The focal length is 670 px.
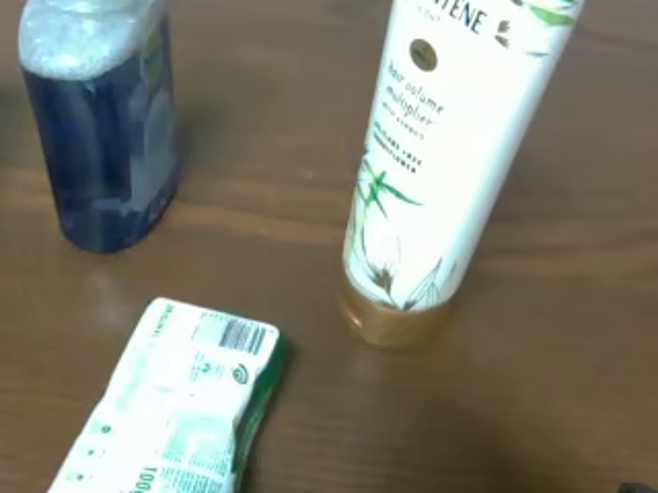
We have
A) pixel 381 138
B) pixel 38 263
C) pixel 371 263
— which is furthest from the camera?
pixel 38 263

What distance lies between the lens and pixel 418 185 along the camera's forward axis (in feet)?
0.72

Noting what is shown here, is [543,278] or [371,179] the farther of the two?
[543,278]

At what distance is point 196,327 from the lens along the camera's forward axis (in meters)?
0.23

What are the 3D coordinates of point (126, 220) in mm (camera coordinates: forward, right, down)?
(288, -89, -11)

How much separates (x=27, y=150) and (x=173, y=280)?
4.83 inches

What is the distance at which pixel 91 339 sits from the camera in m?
0.26

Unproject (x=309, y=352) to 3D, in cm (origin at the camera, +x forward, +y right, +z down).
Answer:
(27.1, -0.8, 4.4)

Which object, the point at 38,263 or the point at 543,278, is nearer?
the point at 38,263

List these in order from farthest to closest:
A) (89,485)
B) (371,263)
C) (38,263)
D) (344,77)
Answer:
1. (344,77)
2. (38,263)
3. (371,263)
4. (89,485)

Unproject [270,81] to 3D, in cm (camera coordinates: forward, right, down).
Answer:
(41.8, -3.7, -10.2)

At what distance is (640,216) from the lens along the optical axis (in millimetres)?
361

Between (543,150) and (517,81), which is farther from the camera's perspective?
(543,150)

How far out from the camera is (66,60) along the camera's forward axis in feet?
0.76

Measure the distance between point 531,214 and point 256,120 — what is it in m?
0.16

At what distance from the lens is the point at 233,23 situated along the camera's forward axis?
0.47 metres

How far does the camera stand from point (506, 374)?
275mm

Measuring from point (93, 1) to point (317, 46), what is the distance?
0.785 feet

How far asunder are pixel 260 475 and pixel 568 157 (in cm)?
26.3

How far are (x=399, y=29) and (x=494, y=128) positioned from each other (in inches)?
1.57

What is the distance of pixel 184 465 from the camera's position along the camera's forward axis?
195mm

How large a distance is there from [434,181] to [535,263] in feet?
0.42

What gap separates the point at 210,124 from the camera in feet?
1.24
